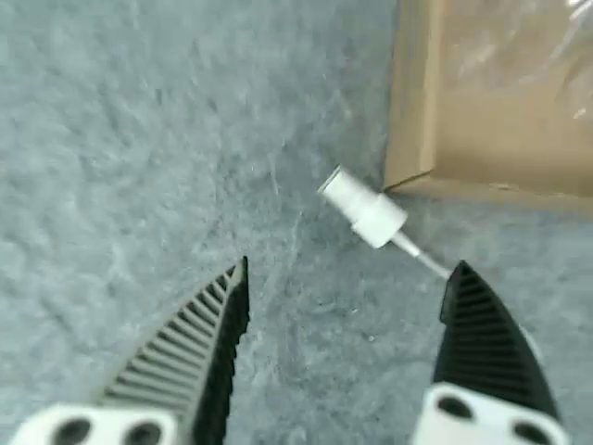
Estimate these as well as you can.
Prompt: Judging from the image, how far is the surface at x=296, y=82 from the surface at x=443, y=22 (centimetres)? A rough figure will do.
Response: 9

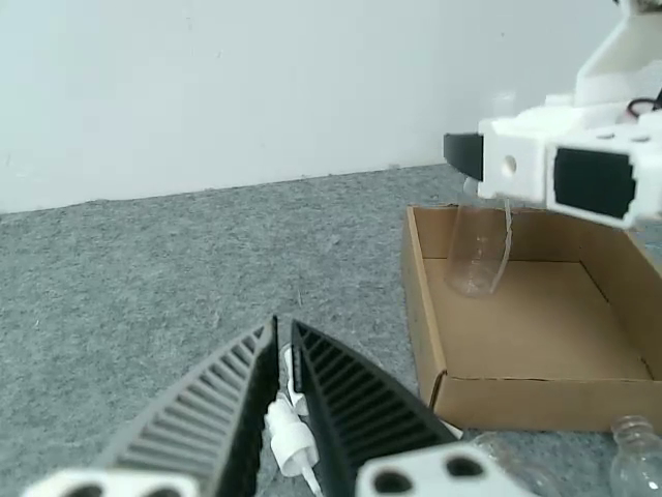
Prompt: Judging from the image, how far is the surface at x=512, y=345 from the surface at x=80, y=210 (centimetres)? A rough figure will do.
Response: 39

